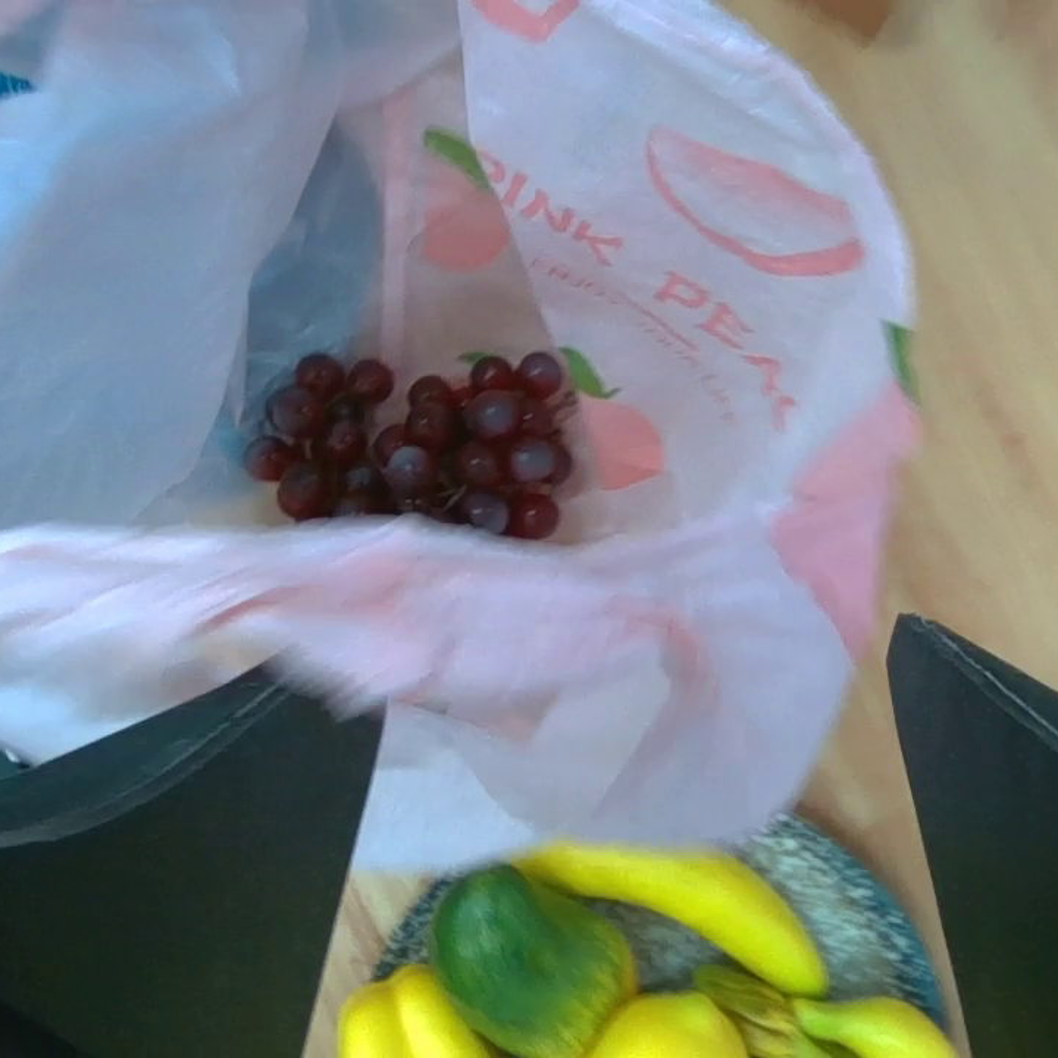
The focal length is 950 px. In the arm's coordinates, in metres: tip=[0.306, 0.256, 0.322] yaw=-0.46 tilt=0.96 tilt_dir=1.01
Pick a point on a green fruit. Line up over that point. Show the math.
Green fruit: pixel (531, 960)
Spot straight below the gripper: (556, 611)
Offset right in the picture ≈ -0.013 m
Offset up in the picture ≈ -0.130 m
Picture right, in the arm's axes = (cos(yaw), sin(yaw)) = (cos(-0.46), sin(-0.46)) = (0.896, -0.444)
Picture up, in the arm's axes = (-sin(yaw), cos(yaw)) = (0.444, 0.896)
Move = offset right × picture right + offset up × picture up = -0.013 × (0.896, -0.444) + (-0.130) × (0.444, 0.896) = (-0.069, -0.111) m
Target = tip + move = (0.306, 0.256) + (-0.069, -0.111) = (0.237, 0.145) m
Length of the move = √((-0.069)² + (-0.111)²) = 0.131 m
Lined up before moving (within 0.02 m)? 0.131 ≥ 0.02, so no
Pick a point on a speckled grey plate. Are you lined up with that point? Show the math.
Speckled grey plate: pixel (858, 923)
Spot straight below the gripper: (556, 611)
Offset right in the picture ≈ 0.139 m
Offset up in the picture ≈ -0.145 m
Picture right, in the arm's axes = (cos(yaw), sin(yaw)) = (cos(-0.46), sin(-0.46)) = (0.896, -0.444)
Picture up, in the arm's axes = (-sin(yaw), cos(yaw)) = (0.444, 0.896)
Move = offset right × picture right + offset up × picture up = 0.139 × (0.896, -0.444) + (-0.145) × (0.444, 0.896) = (0.060, -0.192) m
Target = tip + move = (0.306, 0.256) + (0.060, -0.192) = (0.366, 0.064) m
Length of the move = √(0.060² + (-0.192)²) = 0.201 m
Lined up (within 0.02 m)? 0.201 ≥ 0.02, so no
